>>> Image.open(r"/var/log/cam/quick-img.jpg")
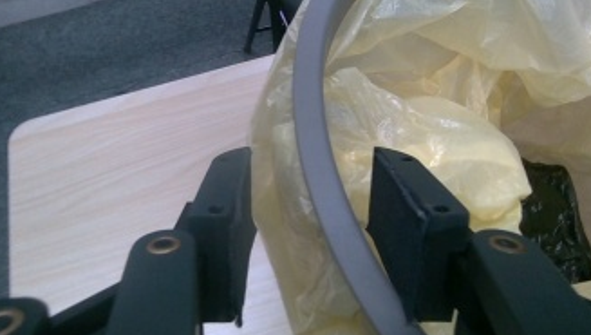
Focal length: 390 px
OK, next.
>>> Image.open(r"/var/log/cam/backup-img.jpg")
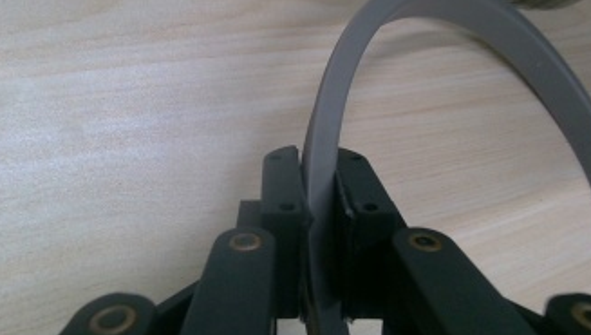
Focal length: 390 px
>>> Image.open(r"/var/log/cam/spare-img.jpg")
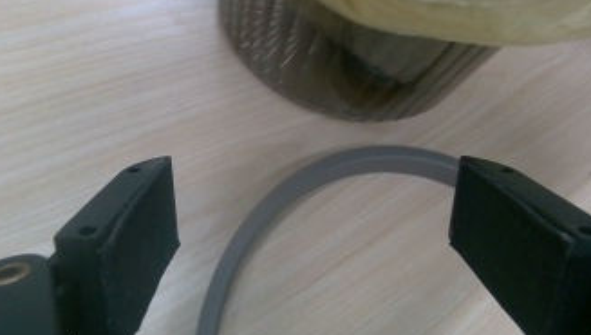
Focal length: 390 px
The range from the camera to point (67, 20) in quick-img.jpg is 1313 mm.
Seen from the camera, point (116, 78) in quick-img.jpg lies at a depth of 1210 mm.
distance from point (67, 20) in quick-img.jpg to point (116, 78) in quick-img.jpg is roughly 341 mm
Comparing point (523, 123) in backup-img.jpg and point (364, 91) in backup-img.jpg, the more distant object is point (523, 123) in backup-img.jpg.
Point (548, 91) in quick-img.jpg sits 173 mm from the camera.
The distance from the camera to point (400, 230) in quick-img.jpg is 80 mm.
